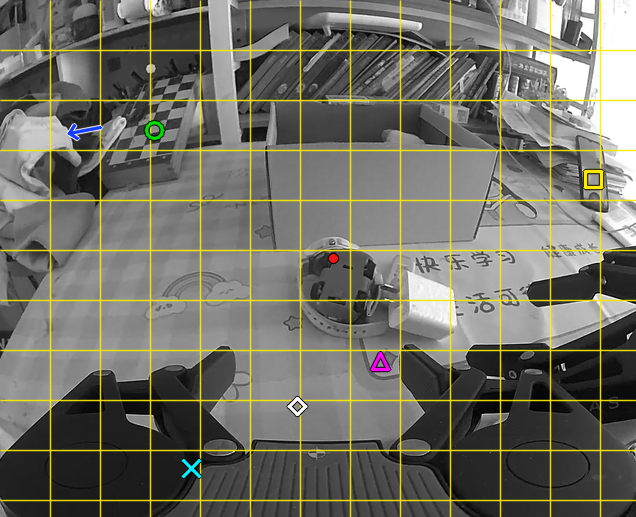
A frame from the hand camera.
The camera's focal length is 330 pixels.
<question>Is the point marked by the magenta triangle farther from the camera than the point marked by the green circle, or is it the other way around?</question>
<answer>point marked by the green circle</answer>
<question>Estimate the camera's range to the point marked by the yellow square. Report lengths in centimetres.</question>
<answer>45.4</answer>
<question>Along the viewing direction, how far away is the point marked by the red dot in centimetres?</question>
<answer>25.8</answer>
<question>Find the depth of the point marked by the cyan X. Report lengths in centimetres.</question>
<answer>5.2</answer>
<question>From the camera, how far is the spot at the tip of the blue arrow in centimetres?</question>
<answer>39.9</answer>
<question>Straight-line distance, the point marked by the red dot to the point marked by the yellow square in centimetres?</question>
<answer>57.2</answer>
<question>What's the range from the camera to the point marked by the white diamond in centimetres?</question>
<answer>20.6</answer>
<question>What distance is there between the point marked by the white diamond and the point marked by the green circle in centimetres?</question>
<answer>49.6</answer>
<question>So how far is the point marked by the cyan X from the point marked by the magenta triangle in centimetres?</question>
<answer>19.9</answer>
